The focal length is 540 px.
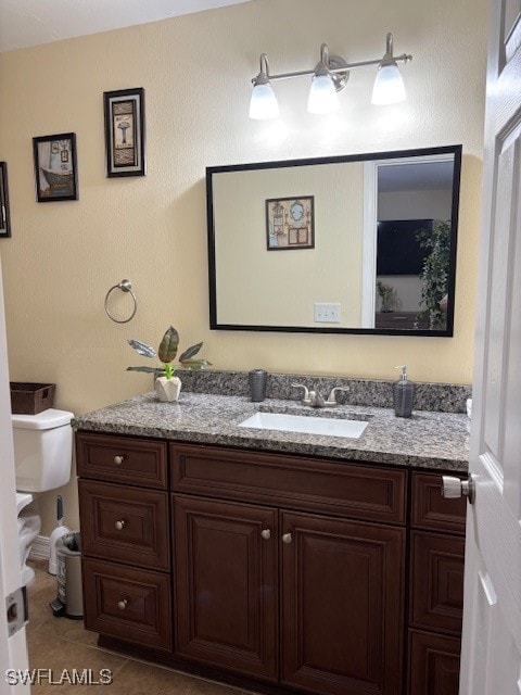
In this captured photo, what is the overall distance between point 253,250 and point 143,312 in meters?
0.59

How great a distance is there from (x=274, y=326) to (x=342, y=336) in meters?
0.28

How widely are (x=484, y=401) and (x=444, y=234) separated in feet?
3.39

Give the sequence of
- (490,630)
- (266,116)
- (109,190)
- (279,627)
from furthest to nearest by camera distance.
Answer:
(109,190) > (266,116) > (279,627) > (490,630)

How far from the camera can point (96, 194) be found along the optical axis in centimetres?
244

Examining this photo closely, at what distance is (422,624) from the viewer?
1511 mm

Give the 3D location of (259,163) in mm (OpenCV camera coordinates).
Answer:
(-2, -722, 2127)

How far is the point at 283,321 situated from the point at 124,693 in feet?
4.67

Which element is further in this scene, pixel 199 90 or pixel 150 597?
pixel 199 90

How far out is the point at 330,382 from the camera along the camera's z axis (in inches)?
82.0

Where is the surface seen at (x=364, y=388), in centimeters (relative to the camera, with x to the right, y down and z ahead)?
(39, 15, 204)

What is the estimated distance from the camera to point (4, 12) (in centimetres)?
218

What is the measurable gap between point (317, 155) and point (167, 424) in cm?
114

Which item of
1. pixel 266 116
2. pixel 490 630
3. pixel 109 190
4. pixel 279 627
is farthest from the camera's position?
pixel 109 190

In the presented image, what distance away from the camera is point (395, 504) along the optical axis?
1515 mm

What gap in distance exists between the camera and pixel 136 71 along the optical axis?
2299 mm

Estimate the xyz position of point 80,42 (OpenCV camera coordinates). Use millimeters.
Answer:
(-785, -1331, 2371)

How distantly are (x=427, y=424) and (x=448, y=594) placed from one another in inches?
20.7

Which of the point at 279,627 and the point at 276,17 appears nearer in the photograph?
the point at 279,627

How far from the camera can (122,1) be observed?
2094 mm

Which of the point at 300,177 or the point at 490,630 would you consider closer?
the point at 490,630

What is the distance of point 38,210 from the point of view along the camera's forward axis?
256 cm

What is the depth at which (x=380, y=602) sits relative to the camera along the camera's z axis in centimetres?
156
